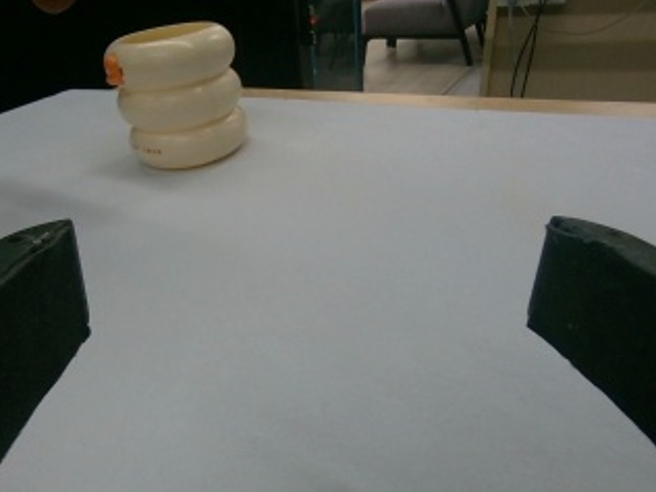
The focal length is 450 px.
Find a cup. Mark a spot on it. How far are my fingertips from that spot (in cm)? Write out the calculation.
Where the fingertips would meet: at (311, 268), depth ≈ 11.2 cm
Cup: at (179, 92), depth ≈ 34.0 cm
Ahead = object depth - fingertip depth = 34.0 - 11.2 = 22.8 cm
Right of the fingertips ≈ -8.1 cm
Down from the fingertips ≈ -12.0 cm
Total distance = sqrt(ahead^2 + right^2 + down^2) = sqrt(22.8^2 + (-8.1)^2 + (-12.0)^2) = 27.0 cm
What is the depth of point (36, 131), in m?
0.534
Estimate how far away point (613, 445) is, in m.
0.141
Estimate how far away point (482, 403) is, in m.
0.160
